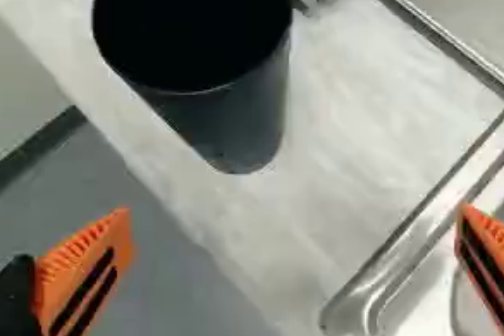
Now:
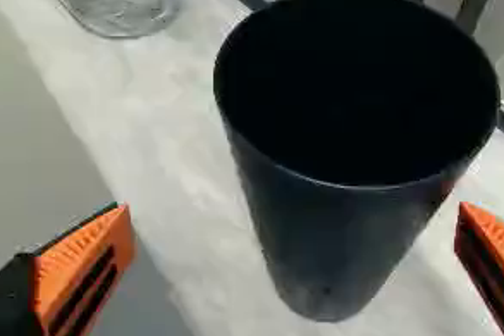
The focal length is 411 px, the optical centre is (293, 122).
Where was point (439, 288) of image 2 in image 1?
[327, 144]
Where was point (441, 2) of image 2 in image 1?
out of view
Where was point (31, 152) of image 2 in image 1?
out of view
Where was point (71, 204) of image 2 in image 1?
[47, 96]
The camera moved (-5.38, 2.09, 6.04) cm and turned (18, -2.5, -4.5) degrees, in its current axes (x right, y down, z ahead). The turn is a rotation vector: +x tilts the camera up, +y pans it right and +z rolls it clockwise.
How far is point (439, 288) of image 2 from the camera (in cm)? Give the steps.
Match in image 1: (327, 144)
Lens distortion: small
Corrected for the turn = (327, 144) rotated by (-18, 2.5, 4.5) degrees = (341, 284)
Shift in x = 341 - 439 = -98 px
Pixels from centre = 341 - 293 = 48 px
Depth = (focal length · move right - pixels from centre · move ahead) / shift = (411 · (-5.38) - 48 · 6.04) / (-98) = (-2211.18 - 289.92) / (-98) = -2501.1 / (-98) = 25.5 cm
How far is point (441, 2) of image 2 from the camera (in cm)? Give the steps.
Match in image 1: out of view, so can't triangulate
Depth by eye ≈ 22.4 cm
